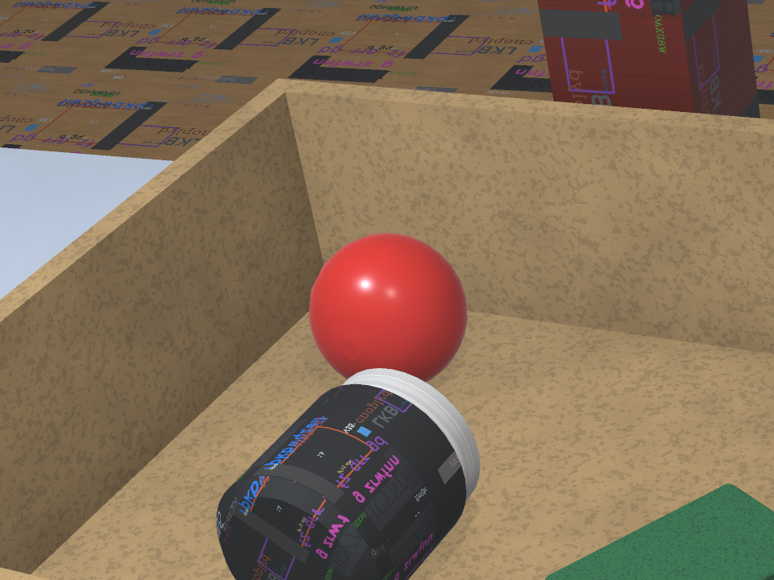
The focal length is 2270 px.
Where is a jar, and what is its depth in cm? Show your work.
Position in the image: (353, 486)
Edge pixels: (284, 432), (419, 567)
Size in the image = √((419 − 284)² + (567 − 432)²) = 191 px
Physical size ≈ 7.8 cm
Distance = focal length × physical size / size in the image = 2270 × 7.8 / 191 = 92.7 cm
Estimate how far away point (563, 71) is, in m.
1.076
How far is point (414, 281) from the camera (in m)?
1.055
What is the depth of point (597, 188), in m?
1.069
